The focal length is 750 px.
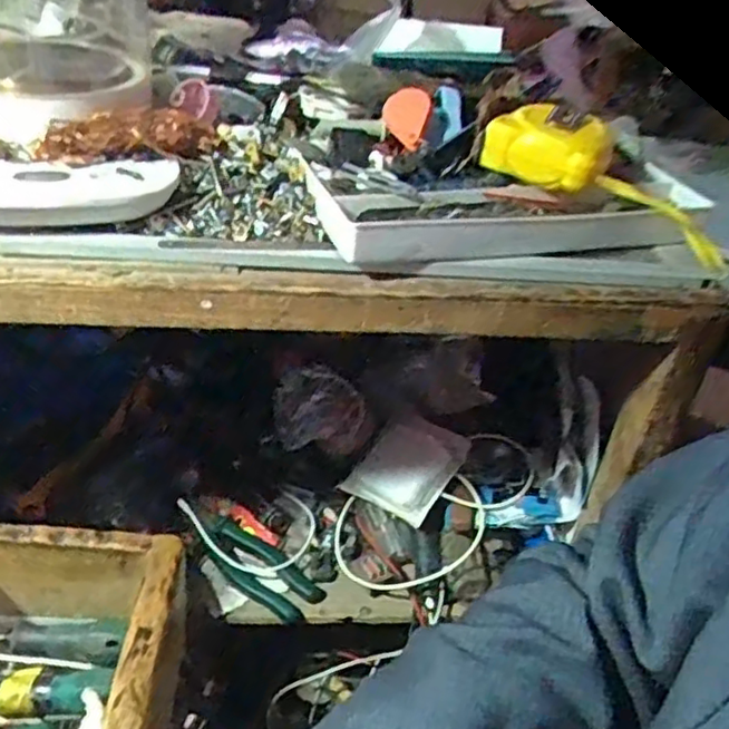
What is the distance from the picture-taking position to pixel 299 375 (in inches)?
28.75

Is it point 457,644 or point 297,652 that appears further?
point 297,652

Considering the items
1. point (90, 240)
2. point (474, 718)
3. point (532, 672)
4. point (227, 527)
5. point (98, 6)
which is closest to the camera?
point (474, 718)

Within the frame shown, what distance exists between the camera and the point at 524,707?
1.038 feet

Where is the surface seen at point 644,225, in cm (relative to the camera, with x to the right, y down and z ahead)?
(19.2, -9.5, 51.3)

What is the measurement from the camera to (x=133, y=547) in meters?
0.426

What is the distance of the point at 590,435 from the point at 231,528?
0.370 m

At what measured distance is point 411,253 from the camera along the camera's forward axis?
46.9cm

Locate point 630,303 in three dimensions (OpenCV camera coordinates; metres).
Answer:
(0.172, -0.039, 0.485)

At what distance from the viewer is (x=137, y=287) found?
1.490 feet

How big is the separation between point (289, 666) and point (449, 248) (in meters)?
0.646

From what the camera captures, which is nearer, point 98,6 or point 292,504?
point 98,6

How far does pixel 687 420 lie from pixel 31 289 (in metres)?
0.451

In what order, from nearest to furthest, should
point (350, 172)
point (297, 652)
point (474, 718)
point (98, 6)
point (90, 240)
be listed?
point (474, 718)
point (90, 240)
point (350, 172)
point (98, 6)
point (297, 652)

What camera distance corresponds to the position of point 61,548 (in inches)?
16.70

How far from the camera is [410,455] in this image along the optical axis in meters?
0.753

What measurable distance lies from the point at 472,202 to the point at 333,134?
115 mm

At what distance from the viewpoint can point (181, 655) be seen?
904 millimetres

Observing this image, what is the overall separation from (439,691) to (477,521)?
0.432m

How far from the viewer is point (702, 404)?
1.744ft

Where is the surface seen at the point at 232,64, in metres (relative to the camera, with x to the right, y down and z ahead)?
(-0.105, -0.238, 0.594)

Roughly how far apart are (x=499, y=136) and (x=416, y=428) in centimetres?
33.4

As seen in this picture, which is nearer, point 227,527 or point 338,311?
point 338,311
